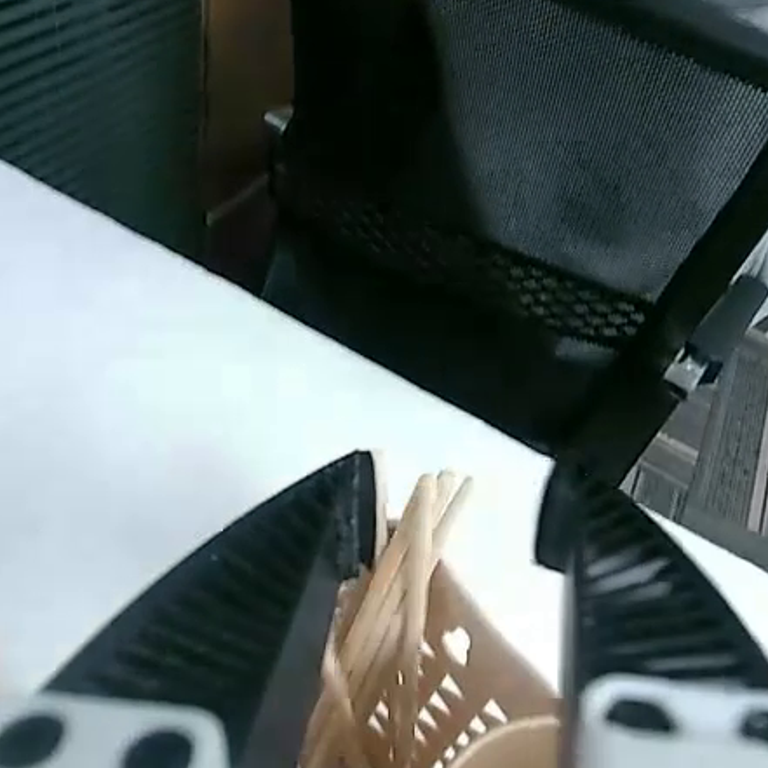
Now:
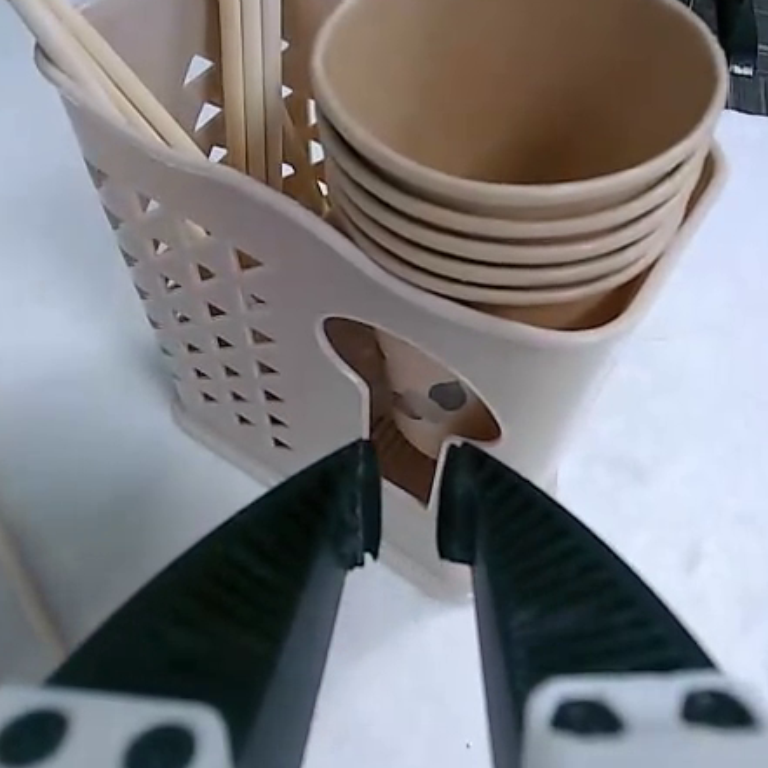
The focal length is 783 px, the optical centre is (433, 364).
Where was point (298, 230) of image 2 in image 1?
out of view
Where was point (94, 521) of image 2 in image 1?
out of view
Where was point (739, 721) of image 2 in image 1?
on the gripper
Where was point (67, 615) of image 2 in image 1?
out of view
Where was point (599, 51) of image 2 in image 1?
out of view
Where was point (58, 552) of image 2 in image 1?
out of view
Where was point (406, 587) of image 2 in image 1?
out of view
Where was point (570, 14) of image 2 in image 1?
out of view
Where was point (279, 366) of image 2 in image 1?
out of view
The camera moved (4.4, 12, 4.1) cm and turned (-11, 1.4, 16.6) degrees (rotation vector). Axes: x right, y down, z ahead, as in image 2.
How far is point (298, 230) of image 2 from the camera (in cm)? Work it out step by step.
Same point in image 1: out of view, so can't triangulate
Depth by eye ≈ 16.5 cm
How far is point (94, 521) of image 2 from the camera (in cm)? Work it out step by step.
Same point in image 1: out of view, so can't triangulate
Depth by eye ≈ 27.9 cm
